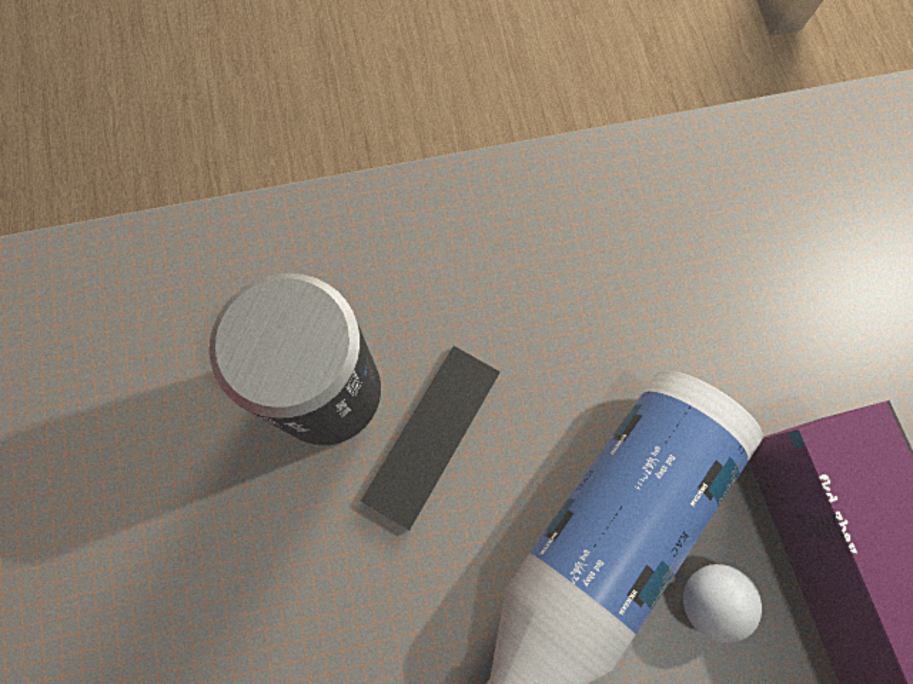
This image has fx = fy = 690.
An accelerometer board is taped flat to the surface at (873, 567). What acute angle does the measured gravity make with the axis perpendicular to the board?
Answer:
0°
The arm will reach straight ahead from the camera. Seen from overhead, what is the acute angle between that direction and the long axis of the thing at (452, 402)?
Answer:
25°
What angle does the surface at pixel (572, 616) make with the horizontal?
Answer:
7°
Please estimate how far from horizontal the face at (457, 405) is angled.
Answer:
0°
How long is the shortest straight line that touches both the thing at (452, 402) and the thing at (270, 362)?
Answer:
1.9 cm
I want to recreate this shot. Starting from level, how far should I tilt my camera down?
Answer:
75°
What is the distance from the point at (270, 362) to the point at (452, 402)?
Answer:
14.1 cm
